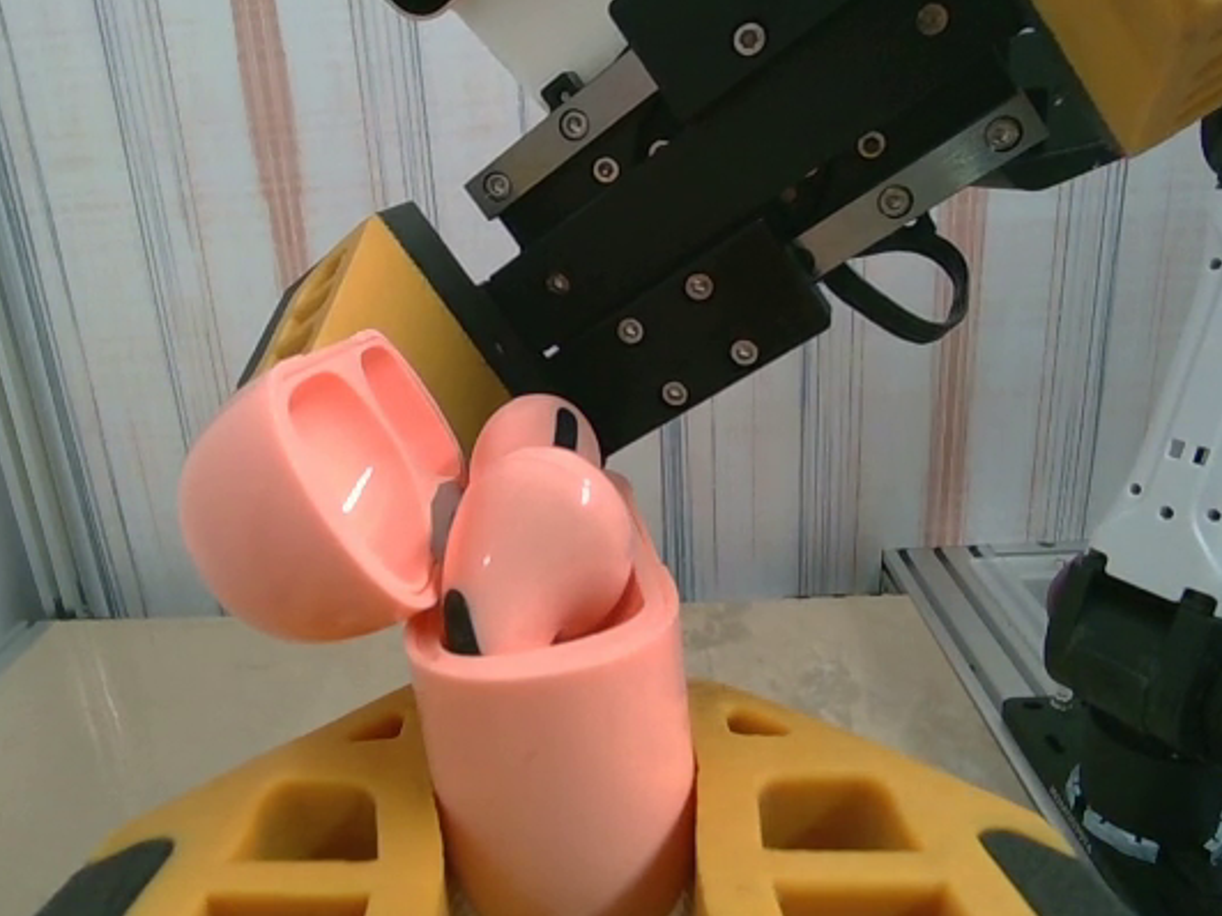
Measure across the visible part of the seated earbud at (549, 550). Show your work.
Real size ~ 1.4 cm
Edge pixels: (447, 550), (631, 550)
Apparent size = 631 - 447 = 184 px
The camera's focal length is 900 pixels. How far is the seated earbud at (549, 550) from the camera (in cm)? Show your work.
Depth = focal length * real size / apparent size = 900 * 1.4 / 184 = 6.8 cm
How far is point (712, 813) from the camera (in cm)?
6.5
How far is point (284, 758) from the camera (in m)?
0.073
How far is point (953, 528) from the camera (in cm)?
76.3
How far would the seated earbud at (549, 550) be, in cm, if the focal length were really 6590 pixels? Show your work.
Depth = focal length * real size / apparent size = 6590 * 1.4 / 184 = 50.1 cm
